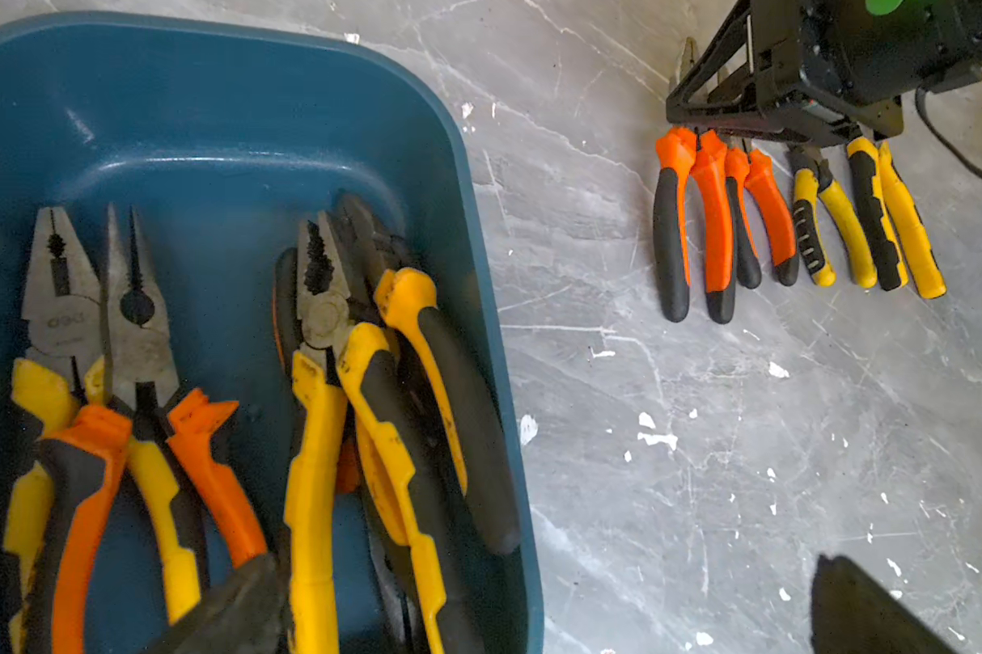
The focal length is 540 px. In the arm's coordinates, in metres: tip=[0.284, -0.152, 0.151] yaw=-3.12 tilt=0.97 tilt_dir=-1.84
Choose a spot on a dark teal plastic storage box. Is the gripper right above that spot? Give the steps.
Dark teal plastic storage box: pixel (209, 124)
Spot straight below the gripper: (439, 571)
Error right in the picture ≈ -0.100 m
Error up in the picture ≈ 0.154 m
Picture right, in the arm's axes = (cos(yaw), sin(yaw)) = (cos(-3.12), sin(-3.12)) = (-1.000, -0.022)
Picture up, in the arm's axes = (-sin(yaw), cos(yaw)) = (0.022, -1.000)
Move = error right × picture right + error up × picture up = -0.100 × (-1.000, -0.022) + 0.154 × (0.022, -1.000) = (0.103, -0.152) m
Target = tip + move = (0.284, -0.152) + (0.103, -0.152) = (0.387, -0.304) m
Length of the move = √(0.103² + (-0.152)²) = 0.184 m
Lined up (within 0.02 m)? 0.184 ≥ 0.02, so no
